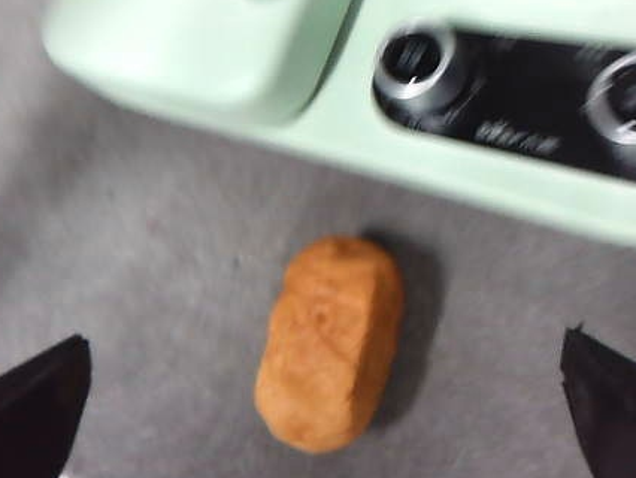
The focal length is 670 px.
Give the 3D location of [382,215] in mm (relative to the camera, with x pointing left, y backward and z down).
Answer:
(-33, -336, -12)

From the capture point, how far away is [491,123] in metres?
0.259

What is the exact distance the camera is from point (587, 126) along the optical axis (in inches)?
9.46

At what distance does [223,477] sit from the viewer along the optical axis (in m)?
0.344

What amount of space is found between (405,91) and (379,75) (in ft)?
0.046

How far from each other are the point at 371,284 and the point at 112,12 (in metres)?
0.192

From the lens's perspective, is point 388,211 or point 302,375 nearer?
point 302,375

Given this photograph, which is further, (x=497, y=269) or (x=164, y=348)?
(x=164, y=348)

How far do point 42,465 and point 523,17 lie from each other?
0.774 feet

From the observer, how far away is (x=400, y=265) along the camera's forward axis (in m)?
0.325

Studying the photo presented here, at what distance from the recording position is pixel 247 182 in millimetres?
382

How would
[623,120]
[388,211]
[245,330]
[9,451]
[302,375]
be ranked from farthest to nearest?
[245,330], [388,211], [302,375], [623,120], [9,451]

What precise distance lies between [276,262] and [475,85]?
146 millimetres

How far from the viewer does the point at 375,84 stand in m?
0.285

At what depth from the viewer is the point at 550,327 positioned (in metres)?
0.286

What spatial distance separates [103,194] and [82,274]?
0.052 metres

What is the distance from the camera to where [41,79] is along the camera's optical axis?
1.634 ft

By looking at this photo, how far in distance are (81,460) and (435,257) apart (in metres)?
0.231

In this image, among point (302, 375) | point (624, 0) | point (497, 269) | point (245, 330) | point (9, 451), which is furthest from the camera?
point (245, 330)

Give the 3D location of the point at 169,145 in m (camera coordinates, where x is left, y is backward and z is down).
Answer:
(0.093, -0.419, -0.058)

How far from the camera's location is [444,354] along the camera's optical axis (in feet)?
1.002

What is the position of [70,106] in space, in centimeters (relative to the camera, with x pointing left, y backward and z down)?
(17.4, -47.3, -9.4)

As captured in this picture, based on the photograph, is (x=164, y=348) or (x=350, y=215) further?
(x=164, y=348)
